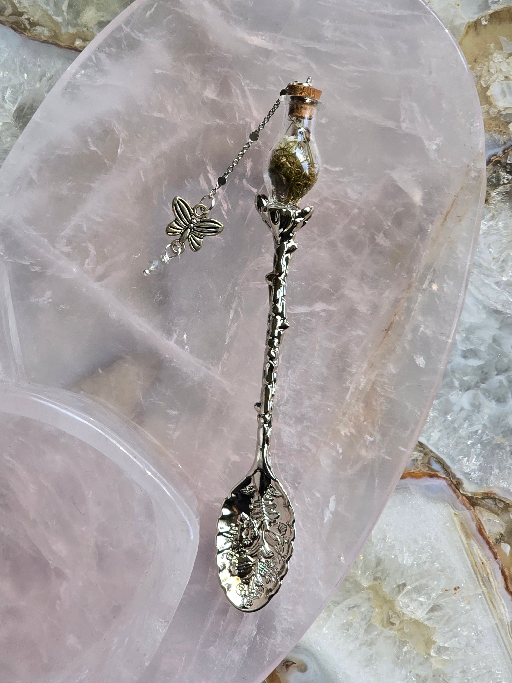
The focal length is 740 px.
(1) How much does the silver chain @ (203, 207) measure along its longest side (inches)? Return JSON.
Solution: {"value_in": 2.3}
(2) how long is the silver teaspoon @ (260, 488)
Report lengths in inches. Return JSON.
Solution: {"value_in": 3.8}
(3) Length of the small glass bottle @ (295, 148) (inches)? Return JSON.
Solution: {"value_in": 1.1}
